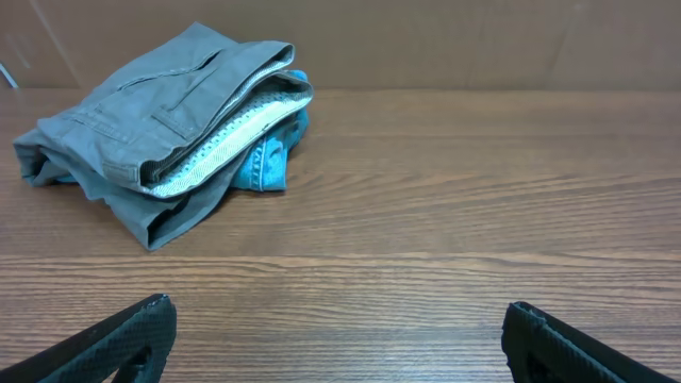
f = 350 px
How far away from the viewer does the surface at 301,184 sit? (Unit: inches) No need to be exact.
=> About 16 inches.
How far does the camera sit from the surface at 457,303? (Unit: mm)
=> About 277 millimetres.
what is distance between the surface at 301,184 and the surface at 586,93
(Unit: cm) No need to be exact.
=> About 56 centimetres.
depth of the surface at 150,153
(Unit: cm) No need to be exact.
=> About 30 centimetres.
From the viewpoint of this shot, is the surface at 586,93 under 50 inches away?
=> Yes.
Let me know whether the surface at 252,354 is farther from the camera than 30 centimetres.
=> No.
